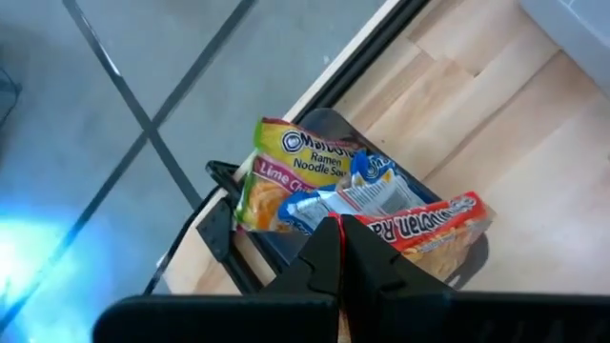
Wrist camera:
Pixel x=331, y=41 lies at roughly 130.8 cm from the camera.
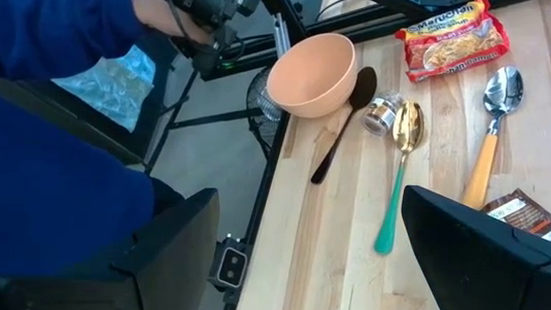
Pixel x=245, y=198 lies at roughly 171.3 cm from the camera.
